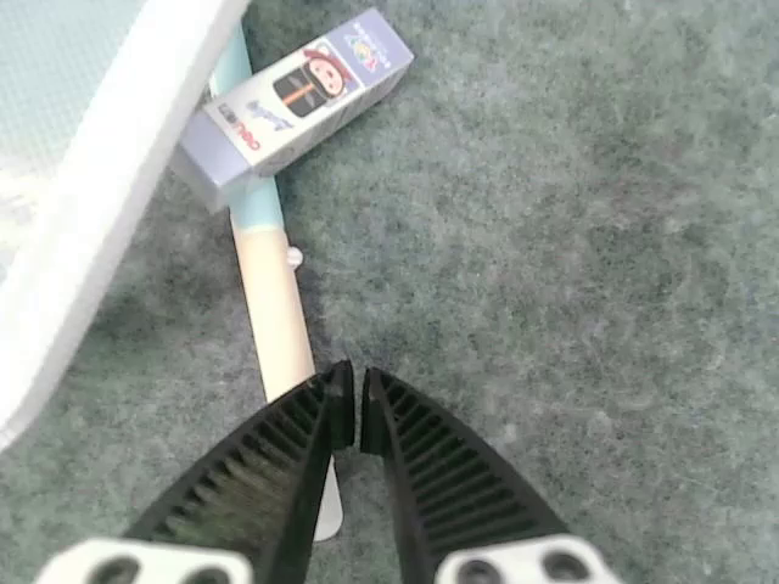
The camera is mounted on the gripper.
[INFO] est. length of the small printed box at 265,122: 6 cm.
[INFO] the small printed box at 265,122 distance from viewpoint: 12 cm.
